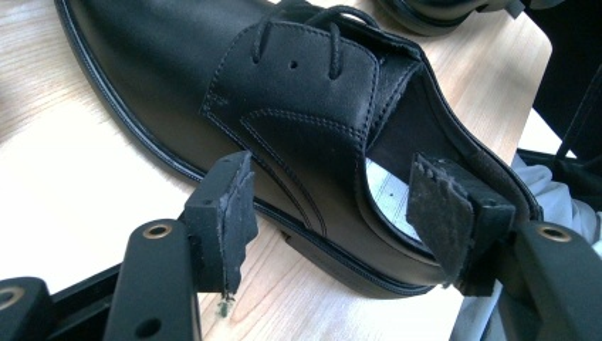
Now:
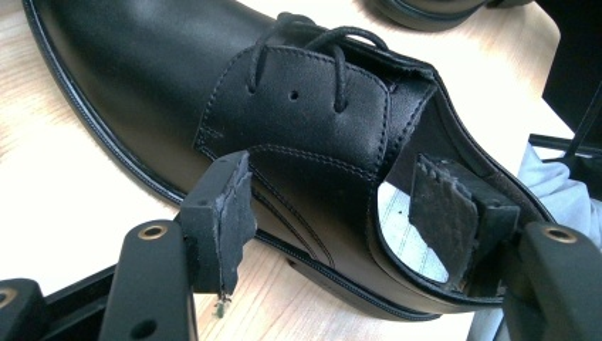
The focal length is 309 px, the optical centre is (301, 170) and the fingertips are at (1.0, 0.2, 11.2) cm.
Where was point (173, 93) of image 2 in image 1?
[184, 64]
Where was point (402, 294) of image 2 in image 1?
[393, 262]
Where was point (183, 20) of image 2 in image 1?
[196, 1]
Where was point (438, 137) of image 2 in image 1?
[426, 120]
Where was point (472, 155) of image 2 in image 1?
[456, 135]
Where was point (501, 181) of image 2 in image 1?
[484, 159]
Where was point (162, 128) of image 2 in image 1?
[172, 97]
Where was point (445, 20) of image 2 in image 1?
[443, 26]
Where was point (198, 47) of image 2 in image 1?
[208, 24]
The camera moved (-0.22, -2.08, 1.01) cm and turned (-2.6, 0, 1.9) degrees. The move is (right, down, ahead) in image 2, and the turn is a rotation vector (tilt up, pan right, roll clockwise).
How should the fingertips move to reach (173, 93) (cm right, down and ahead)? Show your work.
Match in image 1: (184, 64)
Lens distortion: small
Without the rotation = (184, 64) rotated by (2.6, 0, -1.9) degrees = (178, 52)
Shift in y = 52 - 93 = -41 px
Pixels from centre = 52 - 170 = -118 px
Depth = (focal length × move down - pixels from centre × move ahead) / shift = (309 × (-2.08) - (-118) × 1.01) / (-41) = (-642.72 - (-119.18)) / (-41) = -523.54 / (-41) = 12.8 cm
Right of the camera = (x - centre x) × depth / focal length = (173 - 301) × 12.8 / 309 = -5.3 cm
Down from the camera = (y - centre y) × depth / focal length = (93 - 170) × 12.8 / 309 = -3.2 cm
Offset = (right, down, depth) - fingertips = (-5.3, -3.2, 12.8) - (1.0, 0.2, 11.2) = (-6.3, -3.4, 1.6) cm
Between the fingers? no
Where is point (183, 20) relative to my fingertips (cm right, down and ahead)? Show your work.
Match in image 1: (196, 1)
Lens distortion: small
Without the rotation = (196, 1) rotated by (2.6, 0, -1.9) degrees = (187, -14)
Shift in y = -14 - 20 = -34 px
Pixels from centre = -14 - 170 = -184 px
Depth = (focal length × move down - pixels from centre × move ahead) / shift = (309 × (-2.08) - (-184) × 1.01) / (-34) = (-642.72 - (-185.84)) / (-34) = -456.88 / (-34) = 13.4 cm
Right of the camera = (x - centre x) × depth / focal length = (183 - 301) × 13.4 / 309 = -5.1 cm
Down from the camera = (y - centre y) × depth / focal length = (20 - 170) × 13.4 / 309 = -6.5 cm
Offset = (right, down, depth) - fingertips = (-5.1, -6.5, 13.4) - (1.0, 0.2, 11.2) = (-6.1, -6.7, 2.2) cm
Between the fingers? no
